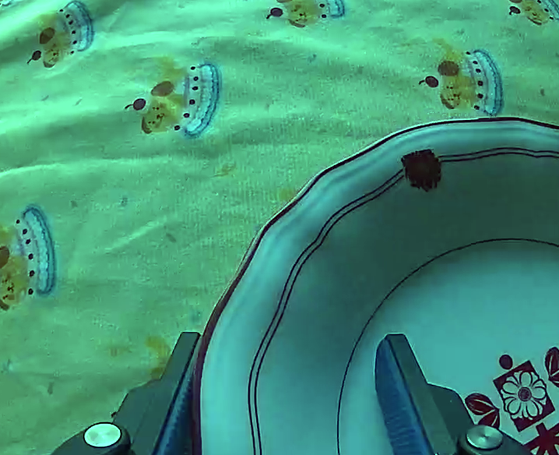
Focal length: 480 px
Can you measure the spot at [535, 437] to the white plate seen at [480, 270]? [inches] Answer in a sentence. Going straight from the spot at [535, 437] to the white plate seen at [480, 270] covers 2.2 in.
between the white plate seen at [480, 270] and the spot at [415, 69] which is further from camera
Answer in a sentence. When the white plate seen at [480, 270] and the spot at [415, 69] are compared by camera distance, the farther is the spot at [415, 69].
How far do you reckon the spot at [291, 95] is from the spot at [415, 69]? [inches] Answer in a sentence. The spot at [415, 69] lies at a distance from the spot at [291, 95] of about 2.1 in.
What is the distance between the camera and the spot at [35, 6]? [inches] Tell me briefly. The spot at [35, 6] is at a depth of 8.5 in.
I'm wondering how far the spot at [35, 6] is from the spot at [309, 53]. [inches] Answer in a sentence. Measured in 3D, the distance from the spot at [309, 53] to the spot at [35, 6] is 6.1 in.
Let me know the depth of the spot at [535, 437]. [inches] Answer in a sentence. Looking through the camera, the spot at [535, 437] is about 4.6 in away.
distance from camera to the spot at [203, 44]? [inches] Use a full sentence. The distance from the camera to the spot at [203, 44] comes out to 7.6 in.
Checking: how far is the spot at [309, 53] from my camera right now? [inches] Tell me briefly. The depth at the spot at [309, 53] is 7.4 in.
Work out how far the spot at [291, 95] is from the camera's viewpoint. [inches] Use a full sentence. The distance from the camera to the spot at [291, 95] comes out to 7.1 in.
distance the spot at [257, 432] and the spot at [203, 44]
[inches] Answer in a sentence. The 3D distance between the spot at [257, 432] and the spot at [203, 44] comes to 6.2 in.
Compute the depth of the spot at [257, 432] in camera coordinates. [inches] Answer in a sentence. The spot at [257, 432] has a depth from the camera of 3.9 in.
